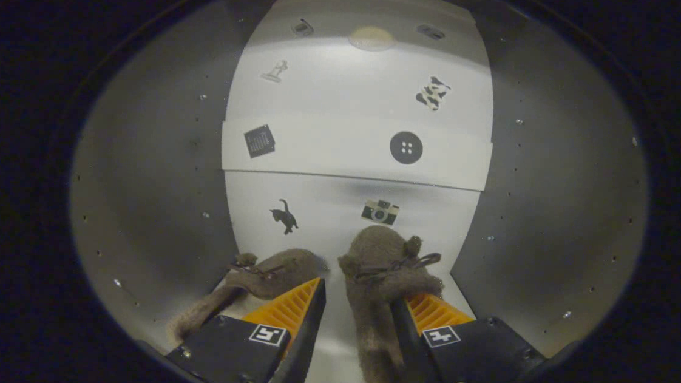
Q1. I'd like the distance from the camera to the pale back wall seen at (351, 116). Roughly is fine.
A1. About 0.21 metres from the camera.

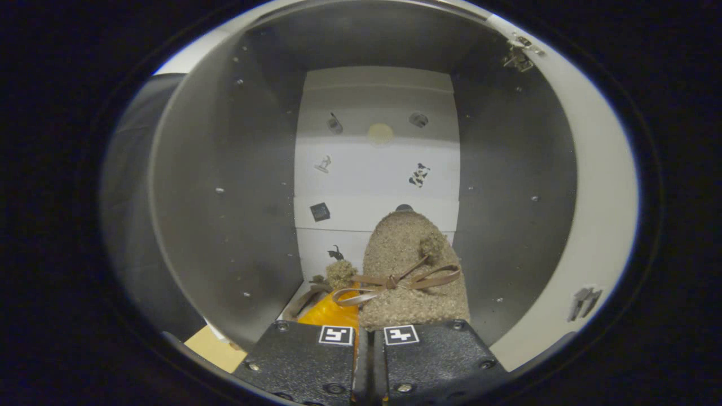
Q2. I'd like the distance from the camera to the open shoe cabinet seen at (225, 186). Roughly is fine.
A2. About 0.17 metres from the camera.

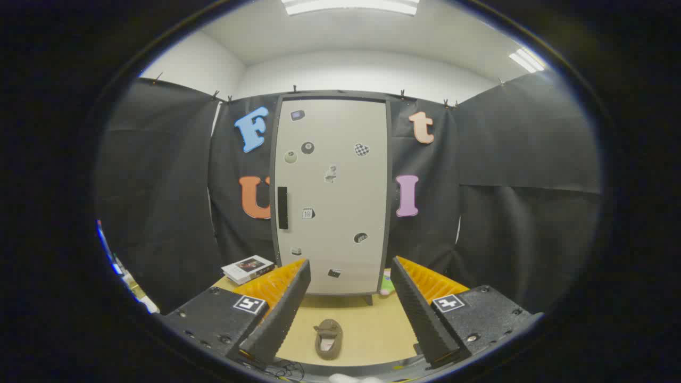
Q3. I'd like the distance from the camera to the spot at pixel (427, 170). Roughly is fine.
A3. About 1.03 metres from the camera.

